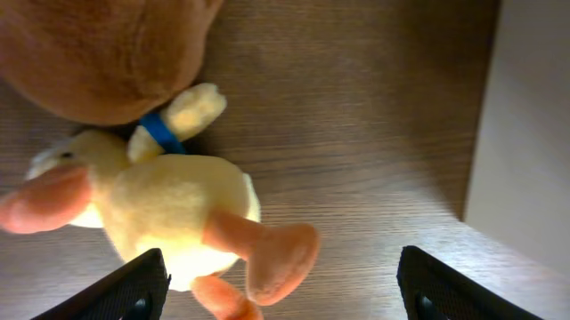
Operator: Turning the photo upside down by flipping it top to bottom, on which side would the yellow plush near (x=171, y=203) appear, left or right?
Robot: Left.
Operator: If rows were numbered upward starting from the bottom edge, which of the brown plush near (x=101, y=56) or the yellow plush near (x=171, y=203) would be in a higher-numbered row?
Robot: The brown plush.
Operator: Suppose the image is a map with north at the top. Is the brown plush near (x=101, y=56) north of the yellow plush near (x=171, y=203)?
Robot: Yes.
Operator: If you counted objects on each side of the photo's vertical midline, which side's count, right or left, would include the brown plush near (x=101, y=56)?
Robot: Left.
